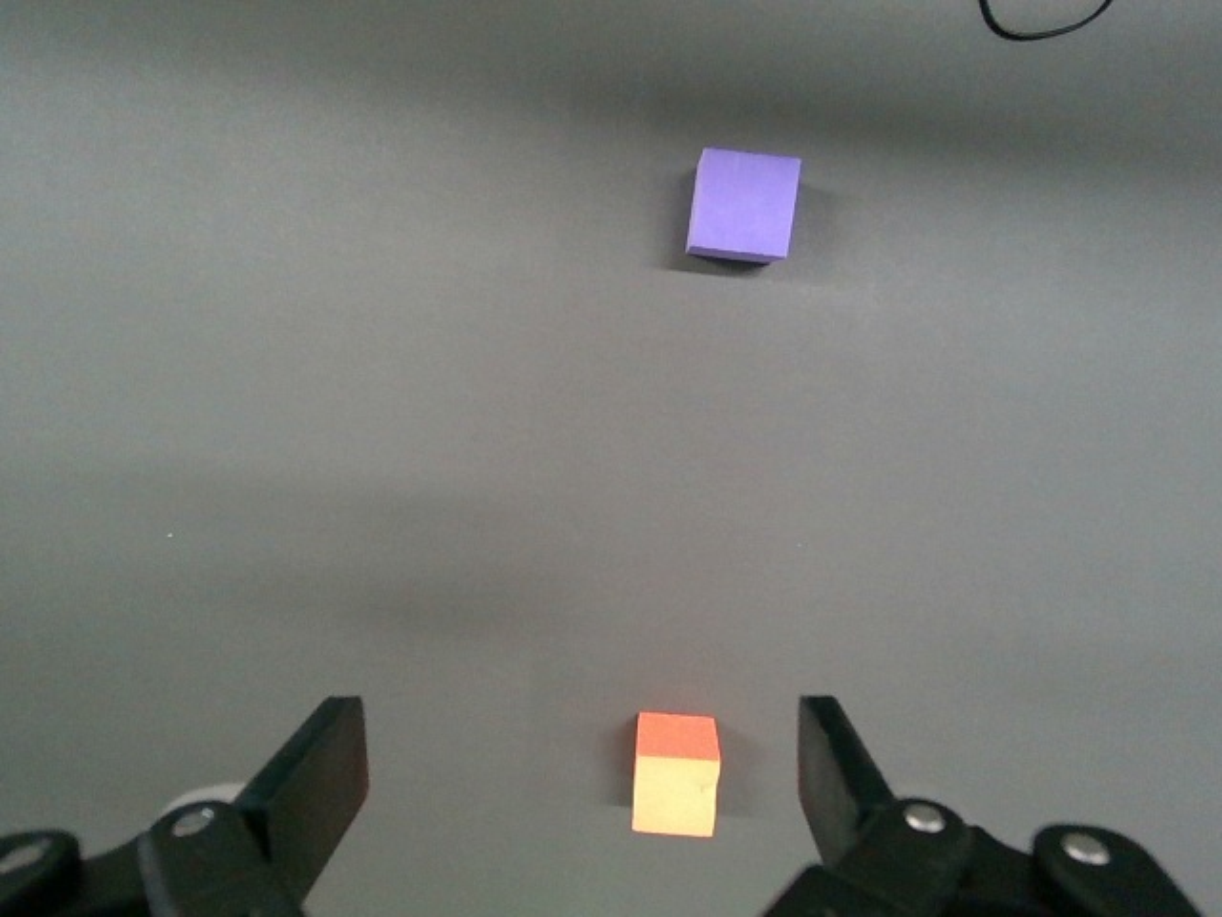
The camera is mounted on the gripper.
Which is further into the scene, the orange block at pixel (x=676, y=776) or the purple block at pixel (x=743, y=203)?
The orange block is the farther one.

